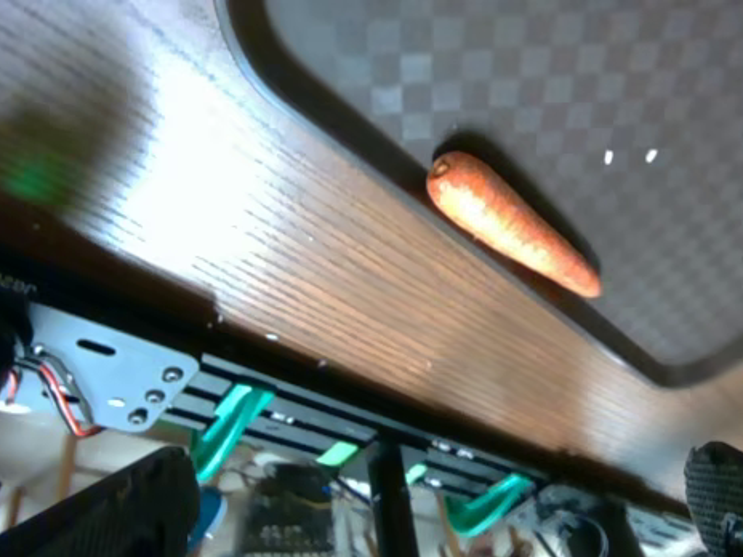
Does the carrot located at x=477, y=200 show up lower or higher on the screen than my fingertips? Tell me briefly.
The carrot located at x=477, y=200 is higher in the photo.

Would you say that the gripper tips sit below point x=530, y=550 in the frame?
No.

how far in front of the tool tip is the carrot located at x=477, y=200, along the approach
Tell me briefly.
148 mm ahead.

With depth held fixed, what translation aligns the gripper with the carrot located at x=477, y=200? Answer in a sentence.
The move is 18 mm right and 8 mm up.

